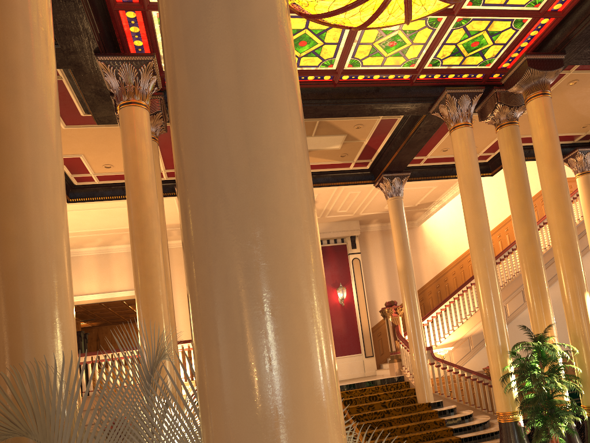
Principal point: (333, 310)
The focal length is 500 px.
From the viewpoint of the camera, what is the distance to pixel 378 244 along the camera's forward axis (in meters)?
16.2

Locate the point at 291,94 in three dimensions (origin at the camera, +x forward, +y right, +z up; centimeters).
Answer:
(126, -12, 54)

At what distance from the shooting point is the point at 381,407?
10.4 metres

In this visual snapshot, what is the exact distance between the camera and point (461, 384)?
39.7 ft

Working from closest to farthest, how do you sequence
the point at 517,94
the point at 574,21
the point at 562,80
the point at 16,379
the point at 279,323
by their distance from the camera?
the point at 279,323, the point at 16,379, the point at 574,21, the point at 517,94, the point at 562,80

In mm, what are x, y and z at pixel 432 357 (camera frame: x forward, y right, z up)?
(10663, 2100, -1001)

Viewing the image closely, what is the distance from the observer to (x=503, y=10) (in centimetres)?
651

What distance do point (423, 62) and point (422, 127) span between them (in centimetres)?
161

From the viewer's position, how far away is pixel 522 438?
7261 millimetres

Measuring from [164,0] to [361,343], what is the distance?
14.2 metres

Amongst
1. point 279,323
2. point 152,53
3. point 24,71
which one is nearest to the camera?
point 279,323

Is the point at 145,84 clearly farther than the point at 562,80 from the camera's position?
No

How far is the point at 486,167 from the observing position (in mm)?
11939

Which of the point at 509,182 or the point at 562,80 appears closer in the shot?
the point at 509,182

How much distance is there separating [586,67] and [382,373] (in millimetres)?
9029

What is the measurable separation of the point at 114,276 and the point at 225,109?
14528mm

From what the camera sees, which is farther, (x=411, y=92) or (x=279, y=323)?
(x=411, y=92)

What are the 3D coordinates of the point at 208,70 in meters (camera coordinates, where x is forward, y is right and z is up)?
(1.18, -0.31, 0.57)

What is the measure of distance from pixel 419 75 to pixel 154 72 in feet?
12.8

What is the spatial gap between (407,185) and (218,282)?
1249 centimetres

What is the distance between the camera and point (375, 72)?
7.44 meters

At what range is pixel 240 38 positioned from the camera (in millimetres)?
1193

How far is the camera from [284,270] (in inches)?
45.0
